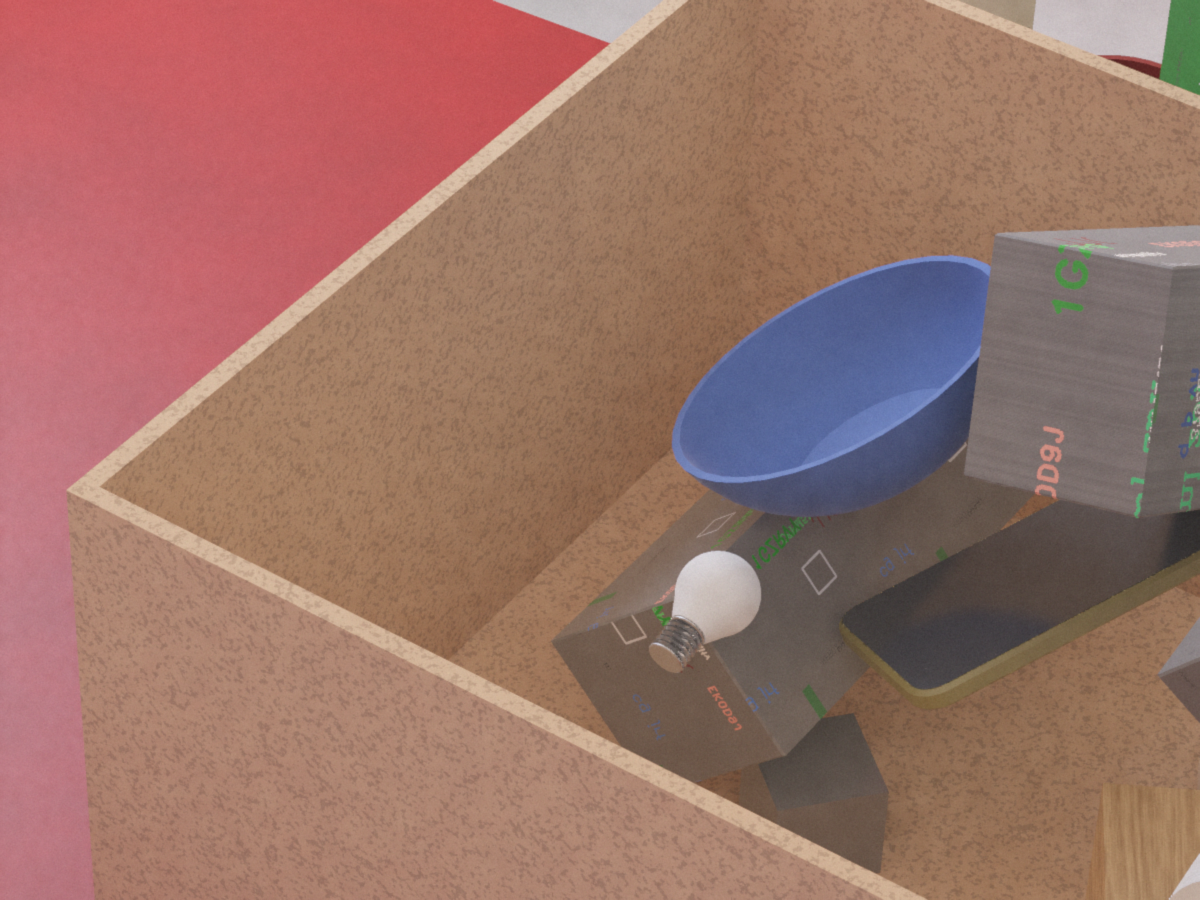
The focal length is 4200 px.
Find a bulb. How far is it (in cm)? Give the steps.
Pixel: (707, 607)
Opposite edges: (659, 634), (753, 570)
Size in pixels = sqrt((753 - 659)^2 + (634 - 570)^2) = 114 px
Real size: about 3.8 cm
Distance from the camera = focal length * real size / size in pixels = 4200 * 3.8 / 114 = 140.0 cm
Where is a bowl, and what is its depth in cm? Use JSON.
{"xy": [842, 392], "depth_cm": 149.2}
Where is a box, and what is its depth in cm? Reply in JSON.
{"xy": [1092, 369], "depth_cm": 133.3}
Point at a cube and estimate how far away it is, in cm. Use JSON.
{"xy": [825, 792], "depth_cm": 146.6}
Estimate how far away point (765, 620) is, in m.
1.441
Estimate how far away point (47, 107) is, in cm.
183.5
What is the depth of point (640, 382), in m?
1.619
